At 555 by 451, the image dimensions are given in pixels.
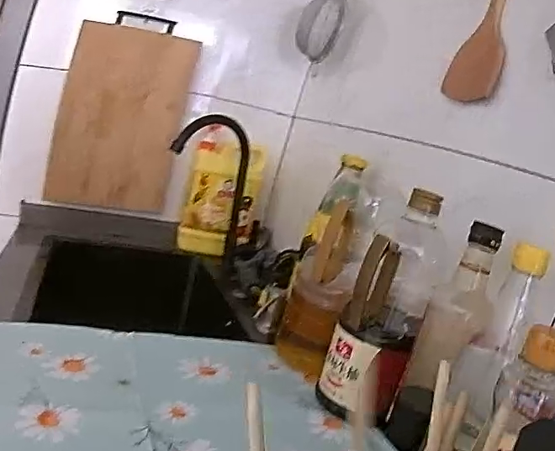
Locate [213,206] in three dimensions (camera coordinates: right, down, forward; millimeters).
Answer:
(-130, -41, 1048)

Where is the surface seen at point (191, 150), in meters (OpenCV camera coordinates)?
(-0.180, -0.158, 1.067)

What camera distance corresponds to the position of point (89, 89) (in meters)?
0.96

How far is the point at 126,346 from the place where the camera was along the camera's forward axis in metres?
0.59

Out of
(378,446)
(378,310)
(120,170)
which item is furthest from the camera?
(120,170)

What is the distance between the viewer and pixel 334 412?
536 mm

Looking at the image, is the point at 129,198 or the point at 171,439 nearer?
the point at 171,439

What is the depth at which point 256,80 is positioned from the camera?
42.75 inches

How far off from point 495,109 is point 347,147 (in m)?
0.34

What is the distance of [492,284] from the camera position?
18.67 inches

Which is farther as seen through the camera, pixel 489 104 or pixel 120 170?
pixel 120 170

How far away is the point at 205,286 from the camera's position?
97.6 centimetres

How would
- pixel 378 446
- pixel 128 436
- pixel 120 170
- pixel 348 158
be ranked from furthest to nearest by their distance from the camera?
pixel 120 170, pixel 348 158, pixel 378 446, pixel 128 436

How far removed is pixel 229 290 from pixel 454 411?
2.342ft

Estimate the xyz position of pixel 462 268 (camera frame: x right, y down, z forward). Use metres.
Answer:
(0.173, 0.038, 0.467)

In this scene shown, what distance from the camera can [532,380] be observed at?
31.2cm

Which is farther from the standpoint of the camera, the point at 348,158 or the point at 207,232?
the point at 207,232

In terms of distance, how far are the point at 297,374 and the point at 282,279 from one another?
228 mm

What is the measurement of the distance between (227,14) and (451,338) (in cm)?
83.9

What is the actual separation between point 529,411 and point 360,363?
8.82 inches

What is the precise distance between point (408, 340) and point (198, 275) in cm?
59.7

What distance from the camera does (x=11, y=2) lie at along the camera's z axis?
2.903 feet

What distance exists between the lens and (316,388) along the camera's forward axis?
1.866ft
